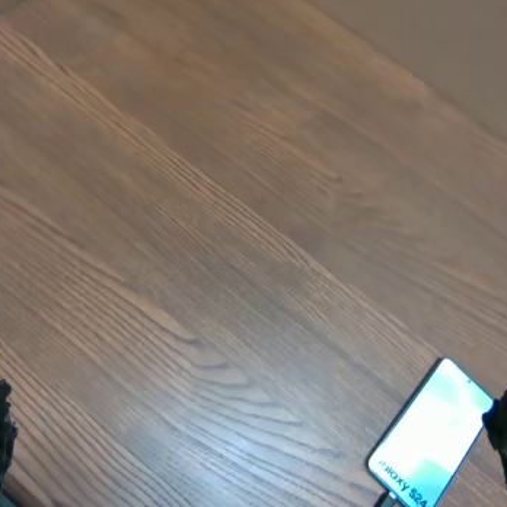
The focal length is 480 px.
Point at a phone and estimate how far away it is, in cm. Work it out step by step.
Pixel: (423, 447)
Endpoints: (401, 413), (464, 458)
Span in the image = sqrt((464 - 401)^2 + (458 - 413)^2) = 77 px
Real span: about 7.9 cm
Distance from the camera = focal length * real span / span in the image = 480 * 7.9 / 77 = 49.2 cm
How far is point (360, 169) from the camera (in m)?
0.62
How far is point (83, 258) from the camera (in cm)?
49.4
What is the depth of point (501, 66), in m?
0.65
